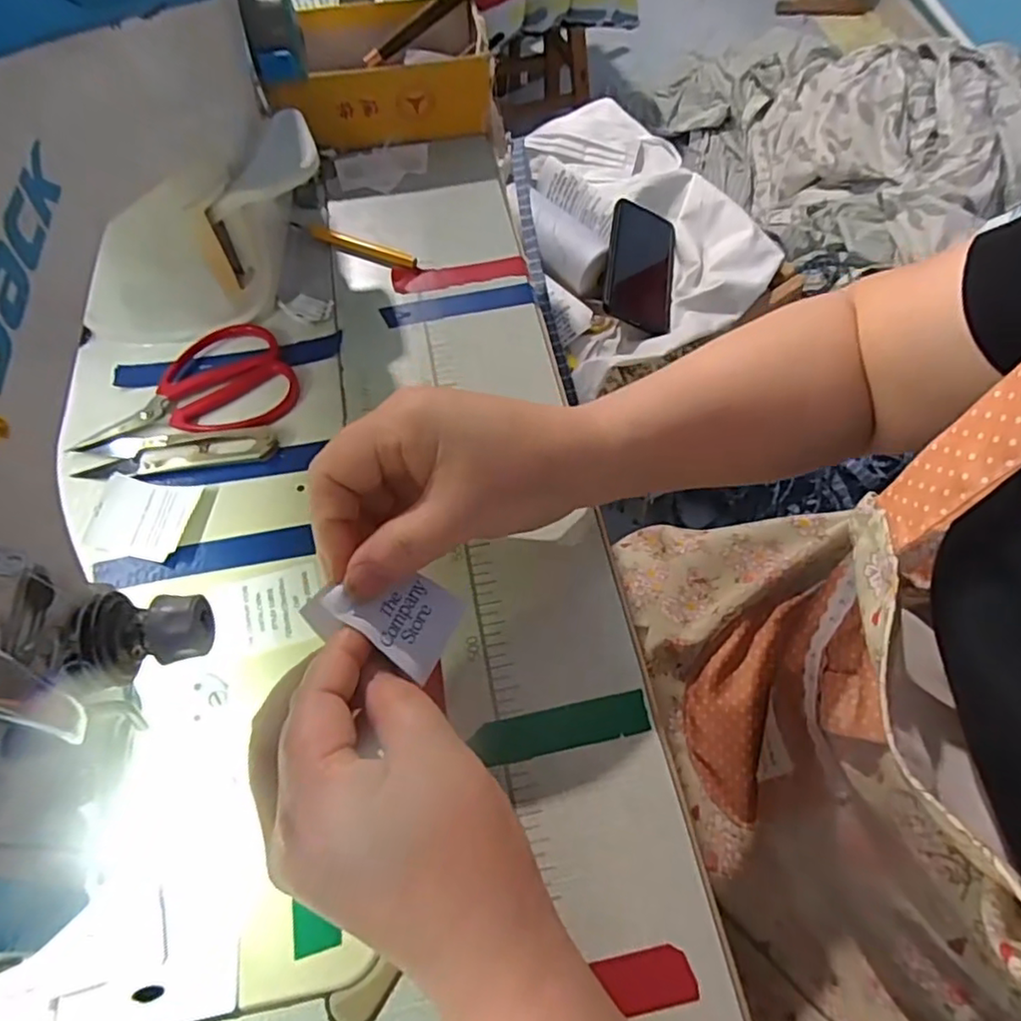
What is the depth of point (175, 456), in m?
0.324
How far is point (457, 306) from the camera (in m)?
0.375
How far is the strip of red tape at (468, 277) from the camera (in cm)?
38.9
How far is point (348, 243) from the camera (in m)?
0.394
